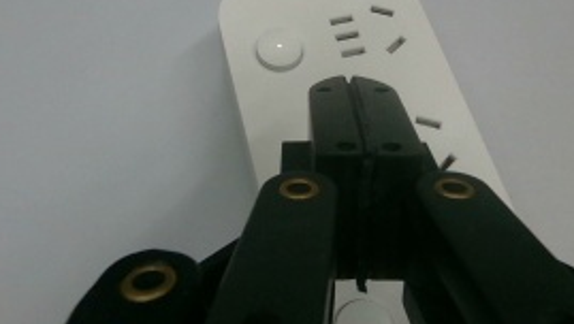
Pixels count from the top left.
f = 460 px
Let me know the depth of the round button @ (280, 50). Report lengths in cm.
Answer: roughly 14.6 cm
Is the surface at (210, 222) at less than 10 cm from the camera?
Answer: no
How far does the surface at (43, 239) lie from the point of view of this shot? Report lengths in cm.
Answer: roughly 15.7 cm
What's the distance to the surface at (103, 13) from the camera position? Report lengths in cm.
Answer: roughly 19.0 cm
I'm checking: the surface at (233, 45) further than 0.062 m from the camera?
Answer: yes
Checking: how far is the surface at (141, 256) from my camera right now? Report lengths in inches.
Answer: roughly 2.7 in
